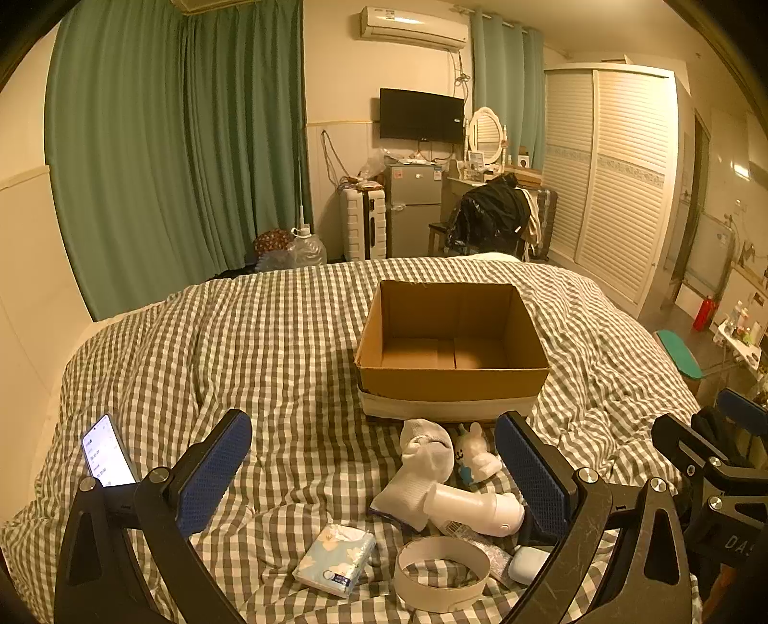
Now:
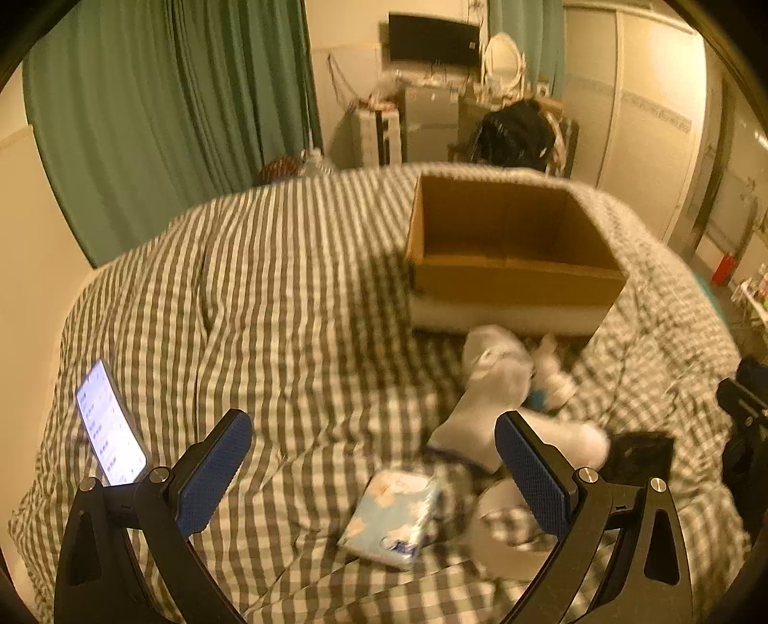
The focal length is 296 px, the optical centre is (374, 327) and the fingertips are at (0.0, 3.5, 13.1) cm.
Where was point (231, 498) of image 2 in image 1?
[212, 537]
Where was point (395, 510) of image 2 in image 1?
[337, 553]
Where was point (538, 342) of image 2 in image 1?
[468, 428]
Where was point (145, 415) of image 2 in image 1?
[145, 466]
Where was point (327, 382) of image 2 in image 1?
[294, 456]
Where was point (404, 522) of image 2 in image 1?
[342, 561]
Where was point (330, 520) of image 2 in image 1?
[290, 559]
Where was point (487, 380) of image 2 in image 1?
[413, 462]
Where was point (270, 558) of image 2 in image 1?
[241, 585]
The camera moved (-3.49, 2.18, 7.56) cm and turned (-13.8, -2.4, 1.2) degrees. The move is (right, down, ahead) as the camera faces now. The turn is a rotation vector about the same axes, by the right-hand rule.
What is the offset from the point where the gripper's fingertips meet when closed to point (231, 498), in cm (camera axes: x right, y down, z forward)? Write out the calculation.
Match in image 1: (212, 537)
Lens distortion: too large to triangulate
Depth ≈ 20.2 cm
Right of the camera ≈ -12.4 cm
Down from the camera ≈ 14.7 cm
From the fingertips = (right, down, depth) - fingertips = (-12.4, 14.7, 20.2) - (0.0, 3.5, 13.1) = (-12.4, 11.2, 7.1) cm
Between the fingers? no
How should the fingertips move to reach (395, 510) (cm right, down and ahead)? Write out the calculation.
Match in image 1: (337, 553)
Lens distortion: too large to triangulate
Depth ≈ 17.0 cm
Right of the camera ≈ 1.4 cm
Down from the camera ≈ 12.2 cm
From the fingertips = (right, down, depth) - fingertips = (1.4, 12.2, 17.0) - (0.0, 3.5, 13.1) = (1.4, 8.7, 3.9) cm
Between the fingers? no
